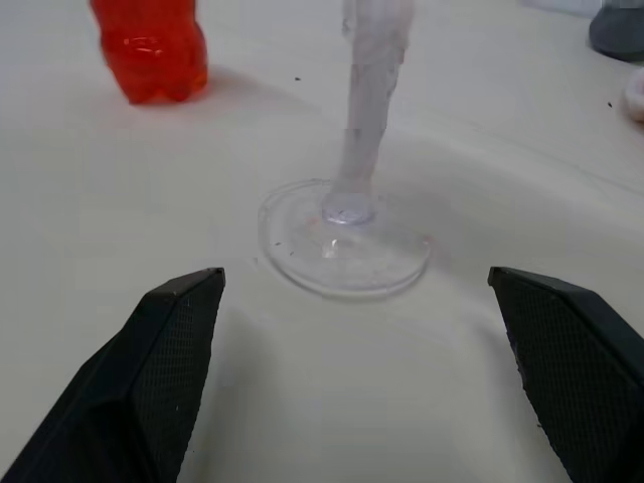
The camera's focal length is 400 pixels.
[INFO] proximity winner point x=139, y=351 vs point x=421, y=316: Point x=139, y=351
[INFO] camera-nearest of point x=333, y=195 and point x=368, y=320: Point x=368, y=320
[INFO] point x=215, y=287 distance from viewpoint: 0.096 m
